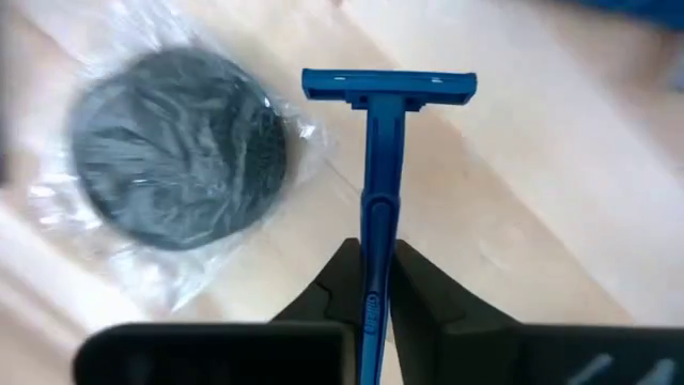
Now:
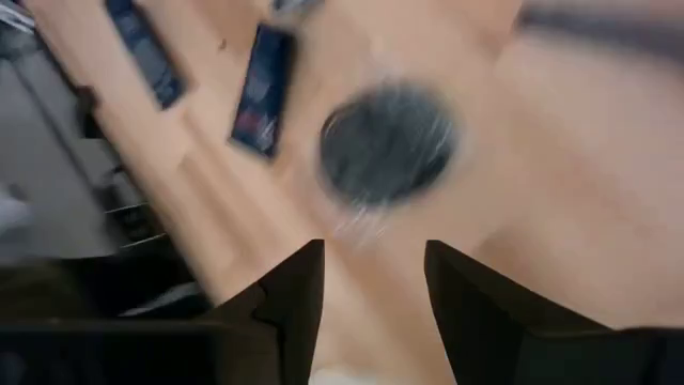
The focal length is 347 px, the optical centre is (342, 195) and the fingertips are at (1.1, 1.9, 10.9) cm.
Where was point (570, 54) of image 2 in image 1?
out of view
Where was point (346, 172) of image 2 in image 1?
[130, 193]
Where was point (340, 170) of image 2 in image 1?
[118, 191]
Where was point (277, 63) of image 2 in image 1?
out of view
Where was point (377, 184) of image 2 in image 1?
[188, 209]
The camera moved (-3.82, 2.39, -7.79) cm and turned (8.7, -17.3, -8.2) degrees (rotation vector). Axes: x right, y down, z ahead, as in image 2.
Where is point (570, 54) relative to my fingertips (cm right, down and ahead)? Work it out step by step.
Match in image 1: out of view, so can't triangulate
Depth ≈ 18.4 cm
Right of the camera ≈ 12.3 cm
Down from the camera ≈ -7.6 cm
Offset = (right, down, depth) - fingertips = (12.3, -7.6, 18.4) - (1.1, 1.9, 10.9) = (11.2, -9.5, 7.5) cm
Between the fingers? no
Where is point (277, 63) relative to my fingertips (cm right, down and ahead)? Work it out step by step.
Match in image 1: out of view, so can't triangulate
Depth ≈ 25.3 cm
Right of the camera = (x - centre x) × depth / focal length = (277 - 342) × 25.3 / 347 = -4.7 cm
Down from the camera = (y - centre y) × depth / focal length = (63 - 195) × 25.3 / 347 = -9.6 cm
Offset = (right, down, depth) - fingertips = (-4.7, -9.6, 25.3) - (1.1, 1.9, 10.9) = (-5.8, -11.5, 14.4) cm
Between the fingers? no
